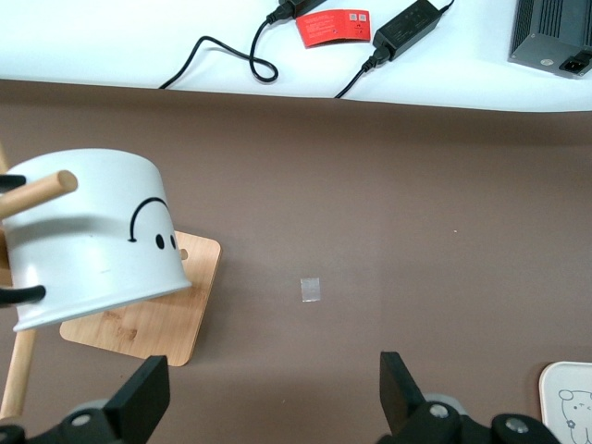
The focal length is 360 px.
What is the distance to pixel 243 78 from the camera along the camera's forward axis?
1.799ft

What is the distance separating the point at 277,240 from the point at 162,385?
1.121 feet

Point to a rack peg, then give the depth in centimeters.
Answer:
(37, 194), 14.6 centimeters

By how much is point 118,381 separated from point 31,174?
334mm

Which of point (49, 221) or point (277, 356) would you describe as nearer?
point (49, 221)

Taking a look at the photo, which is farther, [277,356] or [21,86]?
[21,86]

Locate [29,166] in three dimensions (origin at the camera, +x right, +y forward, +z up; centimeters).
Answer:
(-14.2, 18.6, 3.2)

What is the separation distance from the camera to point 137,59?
0.548 m

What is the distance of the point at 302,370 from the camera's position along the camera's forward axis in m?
0.441

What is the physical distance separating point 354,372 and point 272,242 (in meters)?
0.194

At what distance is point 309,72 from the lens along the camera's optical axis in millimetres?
556

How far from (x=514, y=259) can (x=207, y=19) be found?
58.8cm

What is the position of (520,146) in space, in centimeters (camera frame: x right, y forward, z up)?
(33.2, 53.2, 11.9)

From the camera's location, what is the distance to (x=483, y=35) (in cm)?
59.0

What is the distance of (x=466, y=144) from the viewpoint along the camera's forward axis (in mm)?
529

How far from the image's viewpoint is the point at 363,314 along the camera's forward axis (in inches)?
18.19

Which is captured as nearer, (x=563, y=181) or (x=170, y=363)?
(x=170, y=363)

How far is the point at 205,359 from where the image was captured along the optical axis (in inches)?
17.28
